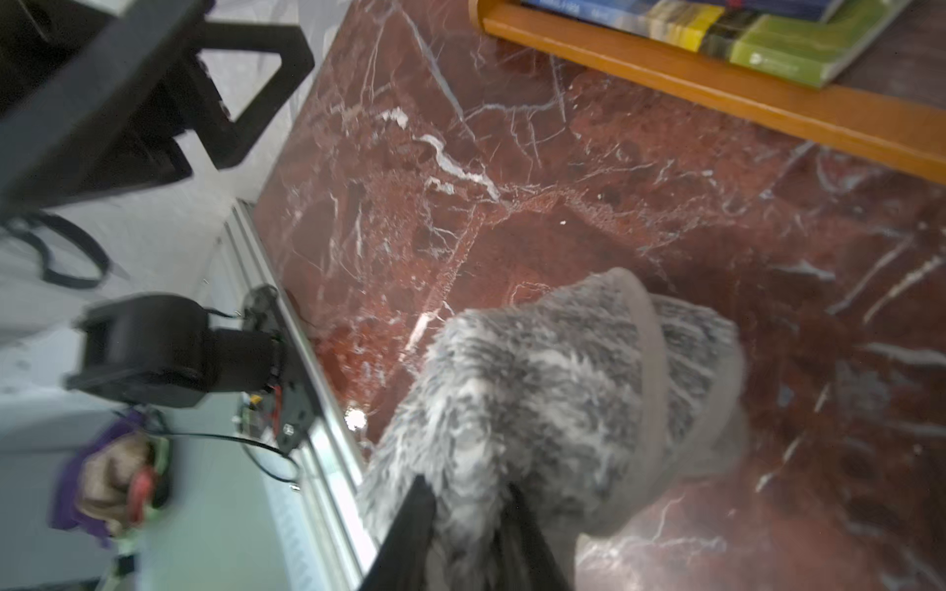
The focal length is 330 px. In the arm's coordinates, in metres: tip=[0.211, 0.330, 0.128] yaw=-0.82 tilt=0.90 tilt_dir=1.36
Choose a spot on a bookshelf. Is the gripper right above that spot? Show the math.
Bookshelf: at (849, 117)
Spot straight below the gripper: (586, 437)
Error right in the image ≈ 0.117 m
Error up in the image ≈ 0.122 m
Image right, in the arm's axes = (cos(yaw), sin(yaw)) = (cos(-0.82), sin(-0.82)) = (0.682, -0.731)
Image up, in the arm's axes = (-sin(yaw), cos(yaw)) = (0.731, 0.682)
Move = error right × image right + error up × image up = 0.117 × (0.682, -0.731) + 0.122 × (0.731, 0.682) = (0.169, -0.002) m
Goal = tip + move = (0.211, 0.330) + (0.169, -0.002) = (0.380, 0.328) m
Length of the move = √(0.169² + (-0.002)²) = 0.169 m
Lined up (within 0.02 m)? 0.169 ≥ 0.02, so no
